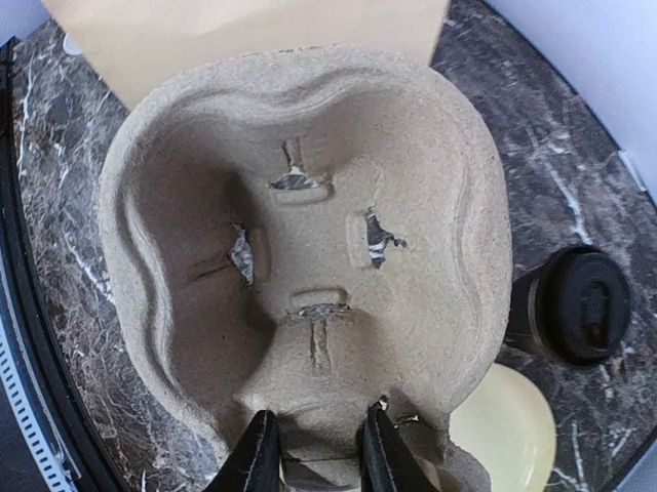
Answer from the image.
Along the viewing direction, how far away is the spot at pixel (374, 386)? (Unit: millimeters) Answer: 94 mm
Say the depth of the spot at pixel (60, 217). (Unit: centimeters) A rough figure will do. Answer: 34 cm
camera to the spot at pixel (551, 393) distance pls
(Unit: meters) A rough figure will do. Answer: 0.28 m
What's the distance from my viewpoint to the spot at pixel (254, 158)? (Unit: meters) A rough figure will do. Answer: 0.11 m
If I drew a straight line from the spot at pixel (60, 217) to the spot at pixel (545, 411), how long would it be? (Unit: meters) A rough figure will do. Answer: 0.56 m
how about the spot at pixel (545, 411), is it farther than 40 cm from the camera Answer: no
